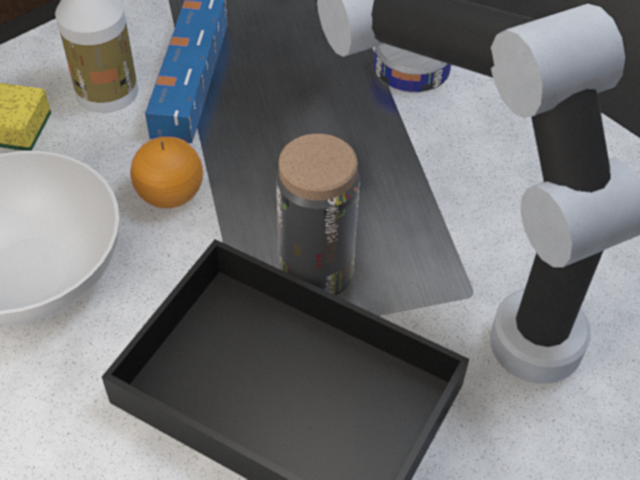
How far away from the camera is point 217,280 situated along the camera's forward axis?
2.825ft

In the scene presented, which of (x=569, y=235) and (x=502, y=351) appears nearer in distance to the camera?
(x=569, y=235)

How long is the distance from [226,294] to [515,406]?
0.887ft

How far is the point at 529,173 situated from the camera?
0.953 metres

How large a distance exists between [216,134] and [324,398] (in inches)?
12.93

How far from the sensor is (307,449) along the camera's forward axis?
758 millimetres

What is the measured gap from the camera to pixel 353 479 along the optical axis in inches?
29.24

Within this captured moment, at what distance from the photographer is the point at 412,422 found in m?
0.774

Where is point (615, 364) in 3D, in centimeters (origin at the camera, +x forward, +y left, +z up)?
(81.5, -25.5, -10.7)

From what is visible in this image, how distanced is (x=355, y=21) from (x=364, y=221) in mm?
234

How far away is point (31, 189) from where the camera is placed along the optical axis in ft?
2.924

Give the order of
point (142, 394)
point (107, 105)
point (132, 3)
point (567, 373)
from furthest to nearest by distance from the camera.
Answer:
point (132, 3) → point (107, 105) → point (567, 373) → point (142, 394)

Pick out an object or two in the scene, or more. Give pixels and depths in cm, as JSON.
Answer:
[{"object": "jar", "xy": [318, 210], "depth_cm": 74.8}]

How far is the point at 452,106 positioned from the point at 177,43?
0.302 metres

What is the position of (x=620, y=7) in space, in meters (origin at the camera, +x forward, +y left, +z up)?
(1.209, -0.384, 0.297)

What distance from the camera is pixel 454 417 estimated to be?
0.781 metres

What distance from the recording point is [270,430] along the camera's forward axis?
0.768m

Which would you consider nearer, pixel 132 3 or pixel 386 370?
pixel 386 370
